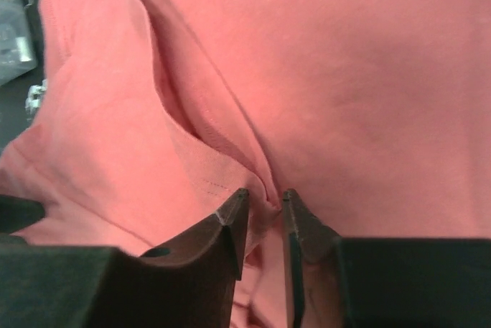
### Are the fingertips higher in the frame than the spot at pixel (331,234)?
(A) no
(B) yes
B

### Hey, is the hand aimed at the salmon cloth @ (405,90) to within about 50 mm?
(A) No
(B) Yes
A

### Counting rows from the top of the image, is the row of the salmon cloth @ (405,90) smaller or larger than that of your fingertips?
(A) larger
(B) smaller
B

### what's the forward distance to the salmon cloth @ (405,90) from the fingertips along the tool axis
2.2 cm.

